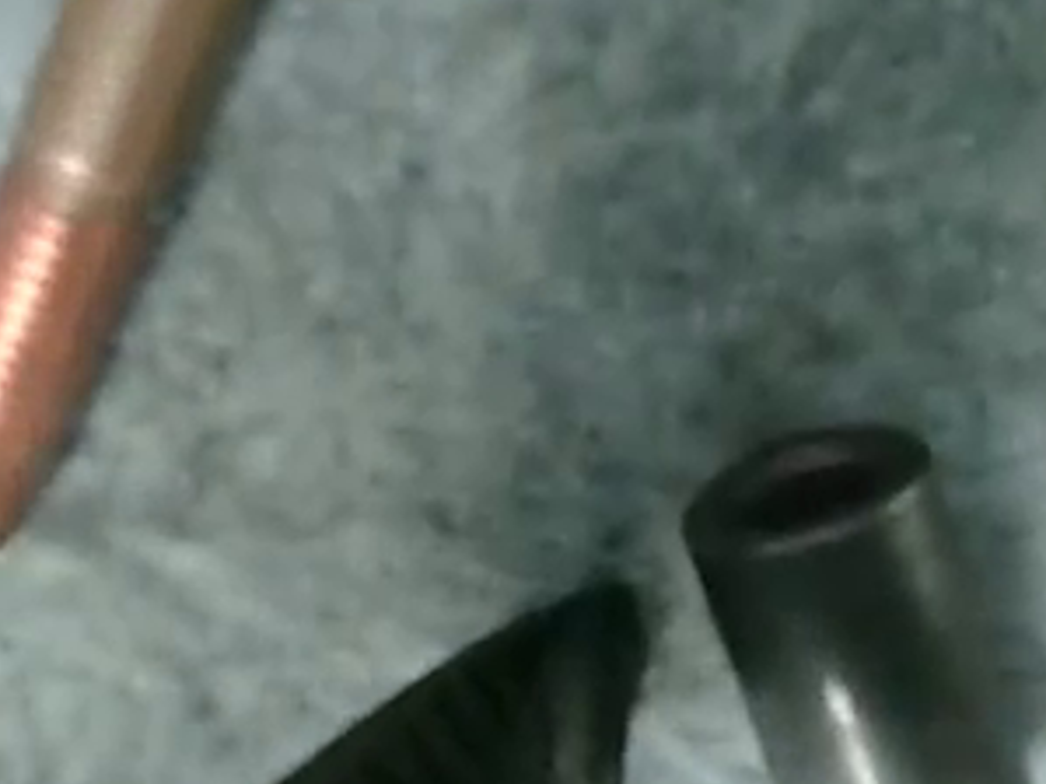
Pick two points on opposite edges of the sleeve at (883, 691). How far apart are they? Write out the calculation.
Physical size: about 1.5 cm
Endpoints: (756, 732), (976, 663)
Size in pixels = sqrt((976 - 756)^2 + (732 - 663)^2) = 231 px
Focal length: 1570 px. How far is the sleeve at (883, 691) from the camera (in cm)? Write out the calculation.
Depth = focal length * physical size / size in pixels = 1570 * 1.5 / 231 = 10.2 cm
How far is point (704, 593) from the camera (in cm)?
10.4
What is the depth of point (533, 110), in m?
0.10
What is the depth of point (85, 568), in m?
0.11
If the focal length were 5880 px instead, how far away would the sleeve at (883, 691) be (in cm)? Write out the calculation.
Depth = focal length * physical size / size in pixels = 5880 * 1.5 / 231 = 38.2 cm
